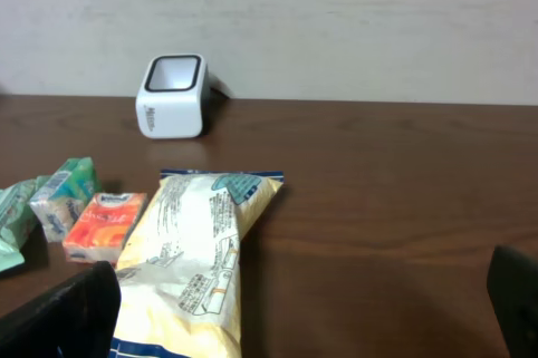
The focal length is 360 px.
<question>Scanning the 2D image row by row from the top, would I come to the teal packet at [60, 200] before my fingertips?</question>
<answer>yes</answer>
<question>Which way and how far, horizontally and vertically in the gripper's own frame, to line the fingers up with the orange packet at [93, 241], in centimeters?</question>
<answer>17.0 cm to the left and 12.0 cm down</answer>
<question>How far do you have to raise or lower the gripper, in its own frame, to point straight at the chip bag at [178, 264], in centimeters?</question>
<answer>11.0 cm down</answer>
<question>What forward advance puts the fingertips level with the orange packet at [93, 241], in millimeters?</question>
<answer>172 mm</answer>
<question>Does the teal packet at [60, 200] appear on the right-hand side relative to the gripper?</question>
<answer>no</answer>
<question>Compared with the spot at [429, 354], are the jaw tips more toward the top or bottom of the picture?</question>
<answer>top</answer>
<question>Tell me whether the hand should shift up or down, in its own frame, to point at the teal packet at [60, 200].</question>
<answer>down</answer>
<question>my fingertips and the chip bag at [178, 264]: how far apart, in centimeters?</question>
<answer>19.2 cm</answer>
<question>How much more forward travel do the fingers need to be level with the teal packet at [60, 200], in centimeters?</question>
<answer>20.4 cm</answer>
